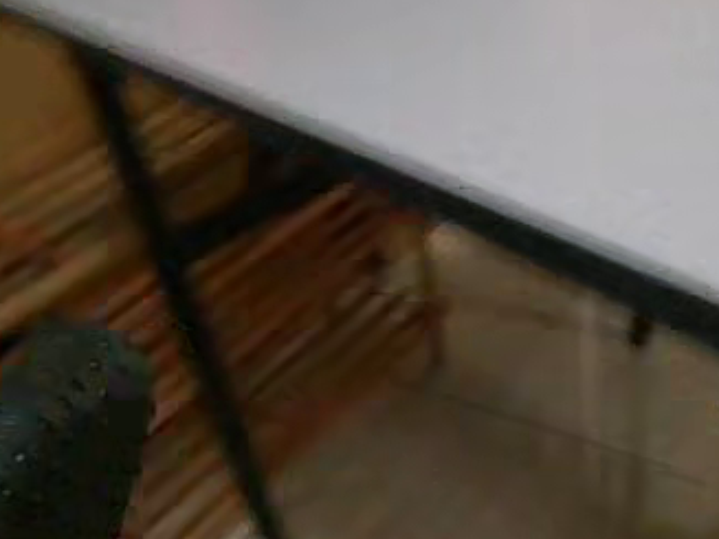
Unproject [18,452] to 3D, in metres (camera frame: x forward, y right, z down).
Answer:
(0.070, -0.027, 0.014)

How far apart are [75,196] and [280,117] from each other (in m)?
0.618

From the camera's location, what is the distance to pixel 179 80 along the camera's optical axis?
38.5cm

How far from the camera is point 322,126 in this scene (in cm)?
30.9

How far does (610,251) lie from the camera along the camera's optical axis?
8.73 inches

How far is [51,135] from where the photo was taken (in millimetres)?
1023

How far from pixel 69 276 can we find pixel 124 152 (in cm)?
16.1

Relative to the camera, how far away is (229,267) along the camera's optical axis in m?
0.989

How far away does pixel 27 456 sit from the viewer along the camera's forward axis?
0.071 metres

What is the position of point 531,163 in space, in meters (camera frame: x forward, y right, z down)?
(0.260, 0.050, -0.031)

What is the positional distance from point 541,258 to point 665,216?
0.113ft

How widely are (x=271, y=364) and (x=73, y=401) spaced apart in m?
1.066

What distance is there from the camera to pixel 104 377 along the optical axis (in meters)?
0.087

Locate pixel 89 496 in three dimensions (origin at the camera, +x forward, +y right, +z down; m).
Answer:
(0.080, -0.024, 0.020)

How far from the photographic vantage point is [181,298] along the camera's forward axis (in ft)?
2.449

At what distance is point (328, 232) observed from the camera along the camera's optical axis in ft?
3.499
